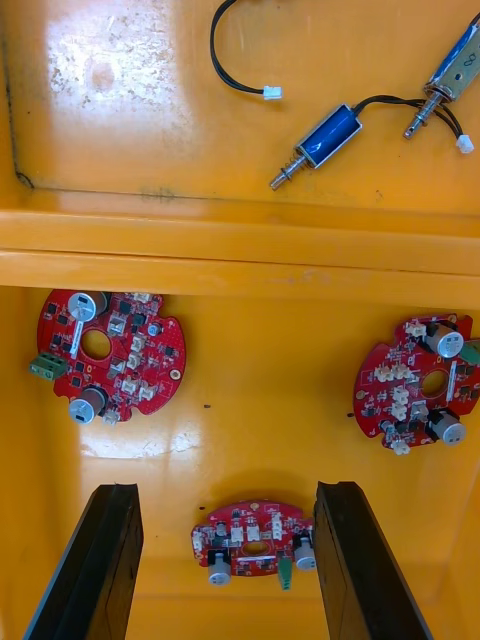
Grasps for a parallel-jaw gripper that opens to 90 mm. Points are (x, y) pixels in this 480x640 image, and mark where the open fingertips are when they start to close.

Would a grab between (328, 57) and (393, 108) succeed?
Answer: No

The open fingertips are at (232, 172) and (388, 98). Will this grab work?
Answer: Yes

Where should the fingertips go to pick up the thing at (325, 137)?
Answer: [[285, 123], [332, 181]]

